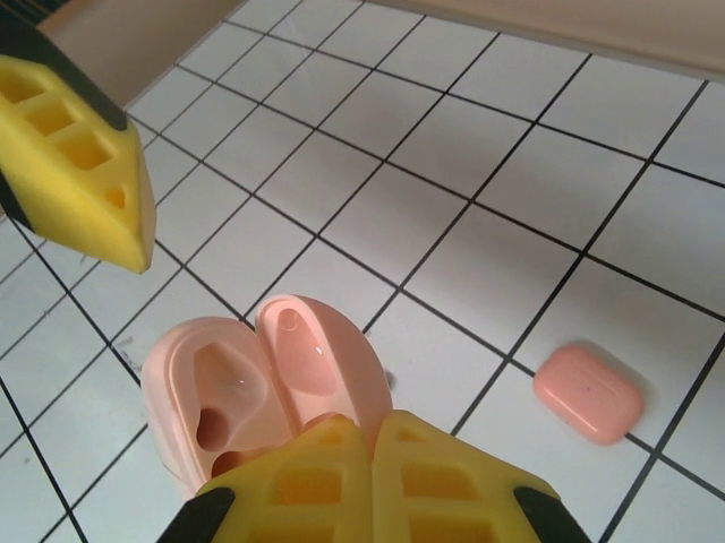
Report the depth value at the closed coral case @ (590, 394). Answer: 0.269 m
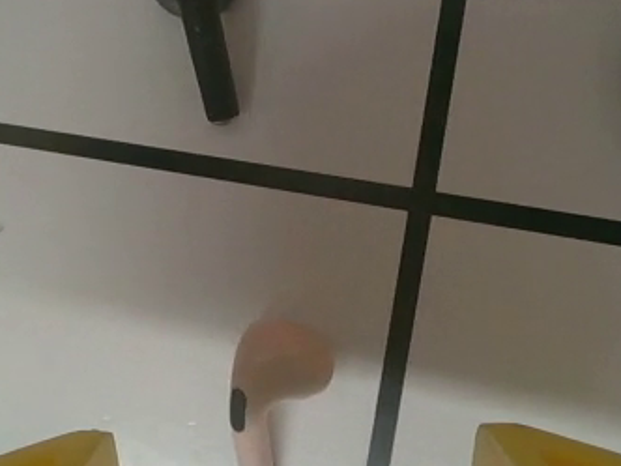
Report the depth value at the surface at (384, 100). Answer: 0.125 m
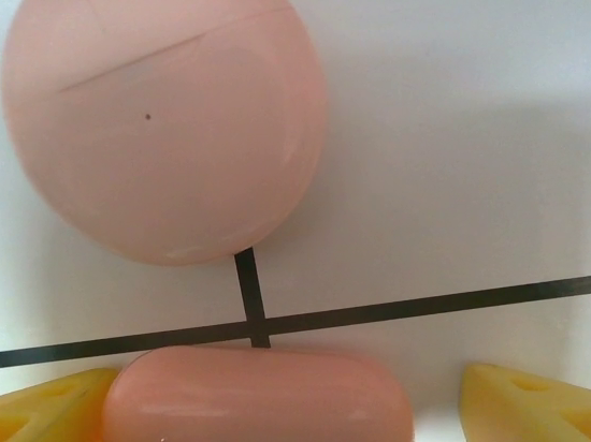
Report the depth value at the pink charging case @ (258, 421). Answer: 0.074 m
